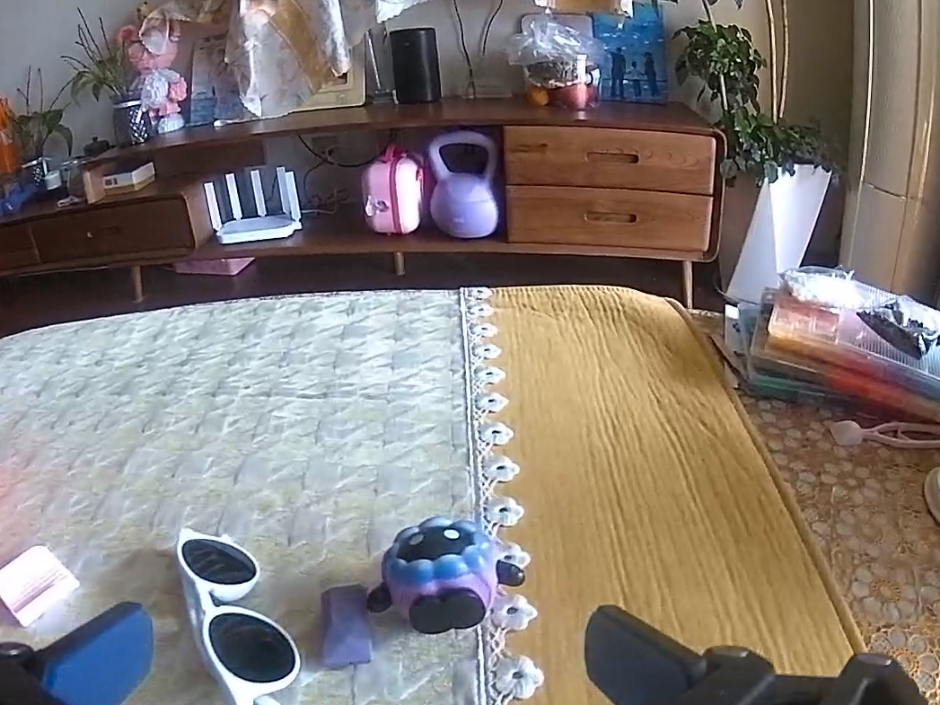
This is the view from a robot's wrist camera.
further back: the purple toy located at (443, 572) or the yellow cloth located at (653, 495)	the yellow cloth
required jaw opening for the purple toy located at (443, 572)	1.9 inches
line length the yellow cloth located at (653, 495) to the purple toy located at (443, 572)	6.0 inches
